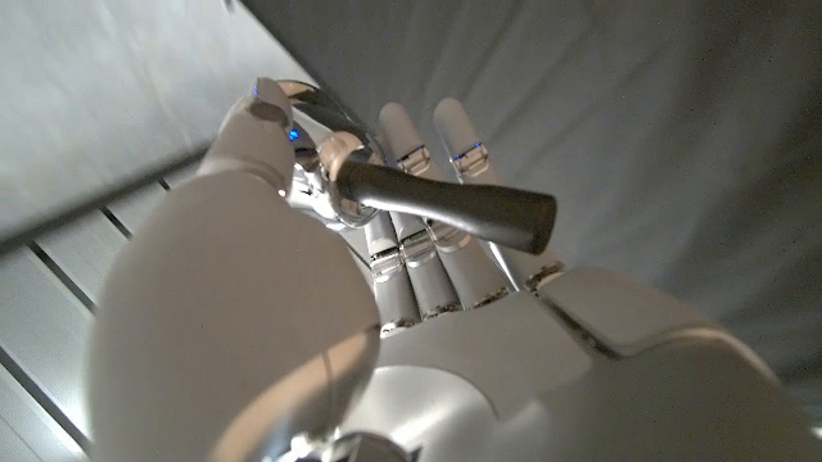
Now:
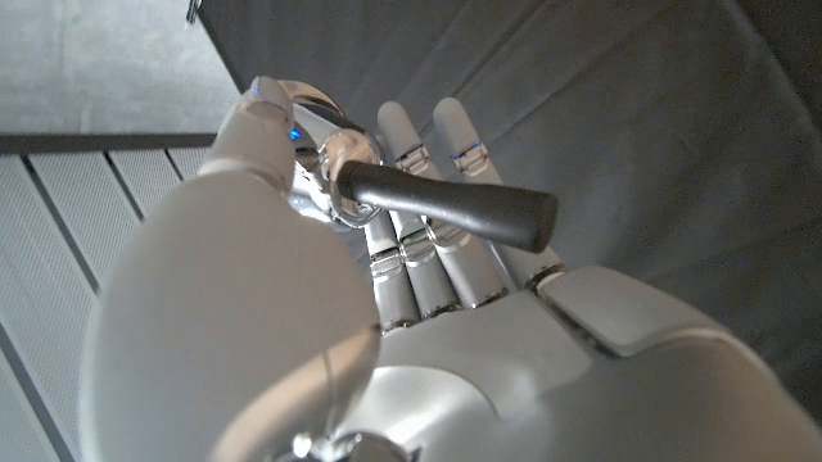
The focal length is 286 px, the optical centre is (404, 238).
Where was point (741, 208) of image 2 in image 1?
out of view
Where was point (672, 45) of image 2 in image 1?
out of view
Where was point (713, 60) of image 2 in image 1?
out of view
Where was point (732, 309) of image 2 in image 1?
out of view
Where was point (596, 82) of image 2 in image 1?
out of view
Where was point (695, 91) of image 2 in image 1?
out of view
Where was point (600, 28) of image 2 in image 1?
out of view
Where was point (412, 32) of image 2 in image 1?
out of view
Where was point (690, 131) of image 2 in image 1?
out of view
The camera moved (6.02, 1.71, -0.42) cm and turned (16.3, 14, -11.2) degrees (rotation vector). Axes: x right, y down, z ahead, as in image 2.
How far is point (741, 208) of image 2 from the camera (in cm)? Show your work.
Match in image 1: out of view, so can't triangulate
Estimated depth ≈ 36.3 cm
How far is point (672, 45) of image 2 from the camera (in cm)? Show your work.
Match in image 1: out of view, so can't triangulate
Estimated depth ≈ 35.7 cm
